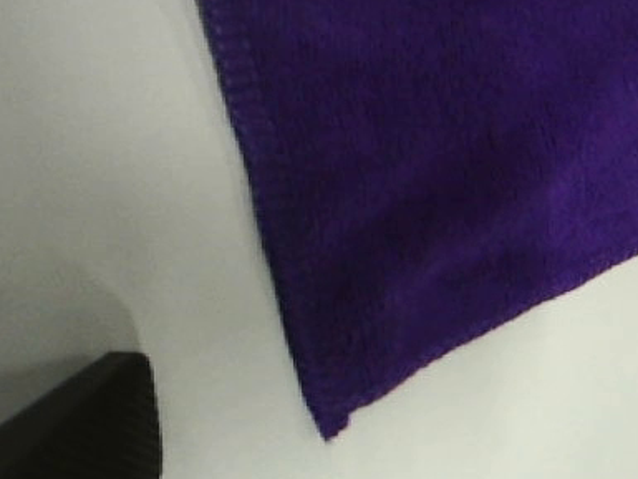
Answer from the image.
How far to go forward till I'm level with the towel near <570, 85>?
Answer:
5.7 centimeters
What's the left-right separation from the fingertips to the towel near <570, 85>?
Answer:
right: 2.8 centimeters
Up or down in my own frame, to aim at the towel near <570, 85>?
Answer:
up
